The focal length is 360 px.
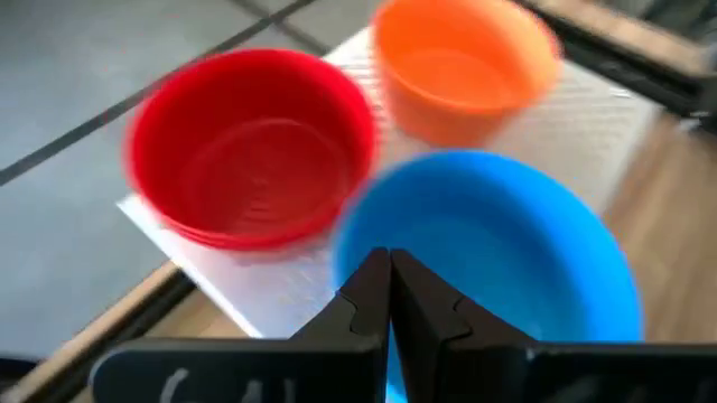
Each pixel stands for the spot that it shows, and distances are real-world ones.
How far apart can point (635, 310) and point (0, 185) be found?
1.870m

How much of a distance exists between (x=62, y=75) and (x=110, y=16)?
0.449 meters

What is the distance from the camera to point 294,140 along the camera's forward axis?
22.8cm

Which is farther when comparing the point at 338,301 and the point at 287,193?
the point at 287,193

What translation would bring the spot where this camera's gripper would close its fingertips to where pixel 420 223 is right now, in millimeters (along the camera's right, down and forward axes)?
(19, -10, 71)

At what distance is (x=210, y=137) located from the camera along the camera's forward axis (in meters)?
0.215

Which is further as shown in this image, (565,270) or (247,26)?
(247,26)

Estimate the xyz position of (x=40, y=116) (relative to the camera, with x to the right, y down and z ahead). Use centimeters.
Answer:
(-133.6, -36.8, 149.6)

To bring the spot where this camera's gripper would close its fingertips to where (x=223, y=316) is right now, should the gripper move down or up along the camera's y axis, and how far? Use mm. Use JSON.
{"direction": "down", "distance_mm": 88}

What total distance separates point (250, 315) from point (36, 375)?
261 mm

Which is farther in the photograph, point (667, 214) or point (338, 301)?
point (667, 214)

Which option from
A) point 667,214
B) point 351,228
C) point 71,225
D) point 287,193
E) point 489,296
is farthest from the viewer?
point 71,225

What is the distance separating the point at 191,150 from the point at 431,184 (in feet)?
0.452

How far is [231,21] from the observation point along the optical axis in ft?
6.075

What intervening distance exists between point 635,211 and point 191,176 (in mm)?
460

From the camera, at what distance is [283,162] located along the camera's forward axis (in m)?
0.222

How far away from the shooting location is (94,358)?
315 mm

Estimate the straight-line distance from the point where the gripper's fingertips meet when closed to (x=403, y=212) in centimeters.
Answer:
6.7

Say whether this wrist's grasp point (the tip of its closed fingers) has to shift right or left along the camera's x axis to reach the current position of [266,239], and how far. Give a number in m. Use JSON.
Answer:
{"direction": "left", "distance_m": 0.054}

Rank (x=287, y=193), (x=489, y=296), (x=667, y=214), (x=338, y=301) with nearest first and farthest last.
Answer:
1. (x=338, y=301)
2. (x=489, y=296)
3. (x=287, y=193)
4. (x=667, y=214)

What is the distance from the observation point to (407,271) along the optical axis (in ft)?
0.289

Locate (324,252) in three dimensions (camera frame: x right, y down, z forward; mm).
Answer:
(-21, 27, 205)

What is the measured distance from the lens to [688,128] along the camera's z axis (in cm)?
47.7

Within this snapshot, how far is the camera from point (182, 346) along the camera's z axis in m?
0.034

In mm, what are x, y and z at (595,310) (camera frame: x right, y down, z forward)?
(98, 44, 150)

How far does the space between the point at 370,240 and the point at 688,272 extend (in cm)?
40.1

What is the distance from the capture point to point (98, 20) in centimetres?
182.2
